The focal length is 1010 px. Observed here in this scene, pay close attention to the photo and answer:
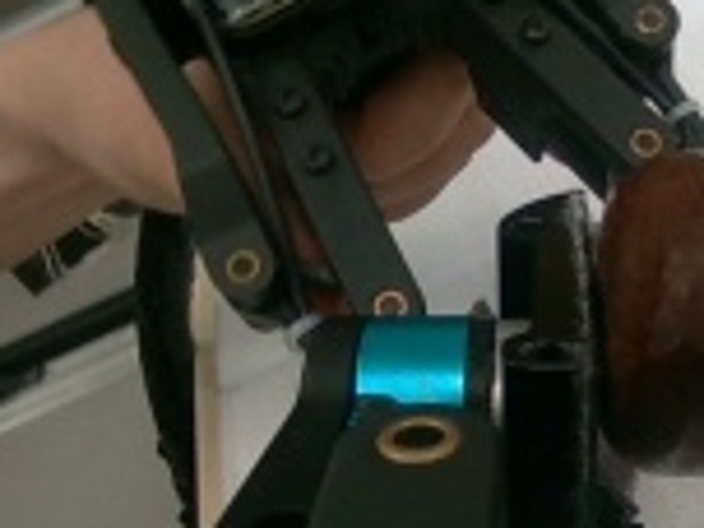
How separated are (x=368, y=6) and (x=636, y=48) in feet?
0.153

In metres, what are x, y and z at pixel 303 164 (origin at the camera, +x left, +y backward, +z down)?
(0.007, -0.162, -0.016)

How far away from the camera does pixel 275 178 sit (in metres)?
0.166

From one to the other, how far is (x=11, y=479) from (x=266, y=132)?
1393 millimetres

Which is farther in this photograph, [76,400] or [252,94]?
[76,400]

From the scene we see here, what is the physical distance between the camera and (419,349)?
86 mm

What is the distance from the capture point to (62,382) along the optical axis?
1544 mm

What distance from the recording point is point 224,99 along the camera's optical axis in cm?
17.0

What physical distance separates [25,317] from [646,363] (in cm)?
170.4

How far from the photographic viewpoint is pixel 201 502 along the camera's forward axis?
0.317 m

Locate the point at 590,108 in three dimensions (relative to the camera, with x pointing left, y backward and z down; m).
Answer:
(-0.040, -0.164, -0.026)

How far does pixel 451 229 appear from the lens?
350 millimetres

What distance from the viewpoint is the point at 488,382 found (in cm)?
8.2

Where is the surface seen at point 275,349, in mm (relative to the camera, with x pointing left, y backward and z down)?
(24, -350, 28)

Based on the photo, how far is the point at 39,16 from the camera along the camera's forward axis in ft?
8.930

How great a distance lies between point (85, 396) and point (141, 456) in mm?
181

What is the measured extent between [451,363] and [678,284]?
0.020 m

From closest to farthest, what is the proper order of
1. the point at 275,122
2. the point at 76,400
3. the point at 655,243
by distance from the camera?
1. the point at 655,243
2. the point at 275,122
3. the point at 76,400

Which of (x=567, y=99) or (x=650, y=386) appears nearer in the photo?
(x=650, y=386)

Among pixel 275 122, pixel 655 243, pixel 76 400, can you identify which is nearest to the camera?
pixel 655 243

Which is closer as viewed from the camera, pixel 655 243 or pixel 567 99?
pixel 655 243

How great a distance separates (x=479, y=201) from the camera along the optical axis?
35.4cm
